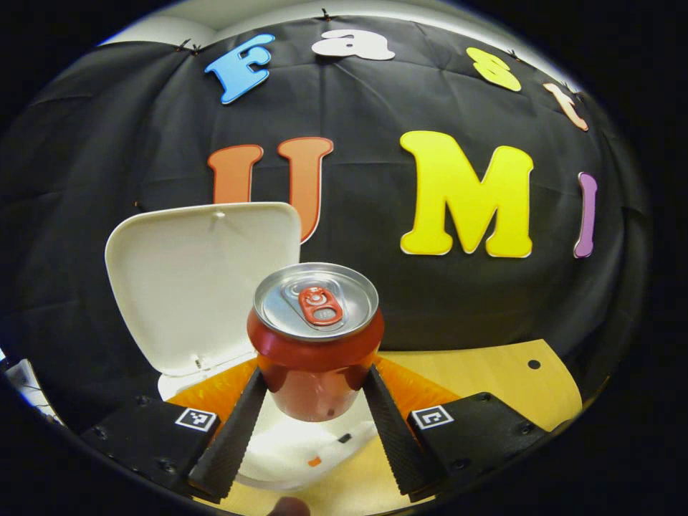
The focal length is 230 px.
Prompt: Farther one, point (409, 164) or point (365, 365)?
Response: Point (409, 164)

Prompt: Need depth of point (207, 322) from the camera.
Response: Around 18 cm

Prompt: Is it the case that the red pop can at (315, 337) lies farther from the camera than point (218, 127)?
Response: No

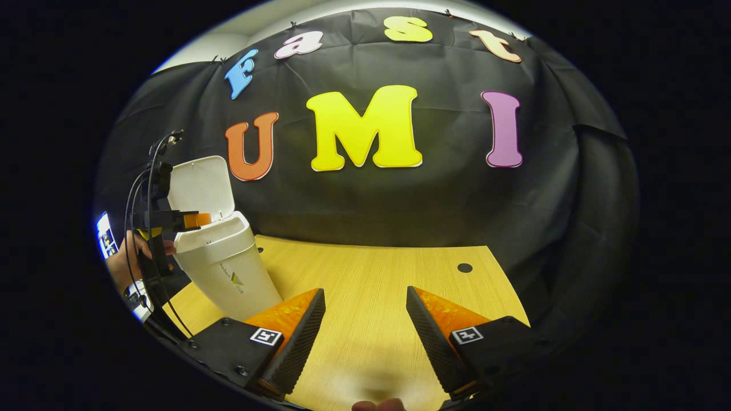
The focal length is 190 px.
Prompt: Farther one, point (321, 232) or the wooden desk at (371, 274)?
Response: Point (321, 232)

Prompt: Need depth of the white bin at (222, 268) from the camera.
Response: Around 27 cm

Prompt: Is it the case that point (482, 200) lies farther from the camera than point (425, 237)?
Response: No

